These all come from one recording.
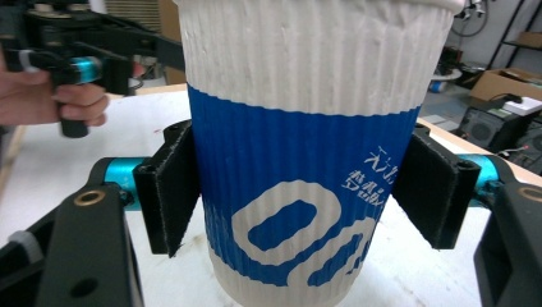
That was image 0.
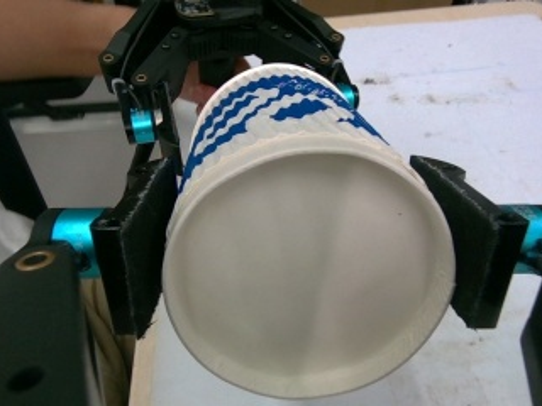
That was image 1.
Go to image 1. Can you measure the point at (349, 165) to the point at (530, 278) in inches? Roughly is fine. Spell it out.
Ten inches
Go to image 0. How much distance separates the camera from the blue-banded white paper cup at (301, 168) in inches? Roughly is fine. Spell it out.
Three inches
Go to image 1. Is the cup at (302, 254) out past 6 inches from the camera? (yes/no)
No
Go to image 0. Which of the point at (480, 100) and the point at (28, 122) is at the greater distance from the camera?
The point at (480, 100)
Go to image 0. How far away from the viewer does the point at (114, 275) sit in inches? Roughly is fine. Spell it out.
Two inches
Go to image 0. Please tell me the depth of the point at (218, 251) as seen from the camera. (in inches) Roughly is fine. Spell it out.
Four inches
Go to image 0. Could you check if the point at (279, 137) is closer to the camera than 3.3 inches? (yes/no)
Yes
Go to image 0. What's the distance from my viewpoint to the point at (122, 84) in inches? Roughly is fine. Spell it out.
Seven inches
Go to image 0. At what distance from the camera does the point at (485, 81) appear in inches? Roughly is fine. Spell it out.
Eighty-five inches
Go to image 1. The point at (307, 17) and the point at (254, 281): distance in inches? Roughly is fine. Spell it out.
Seven inches
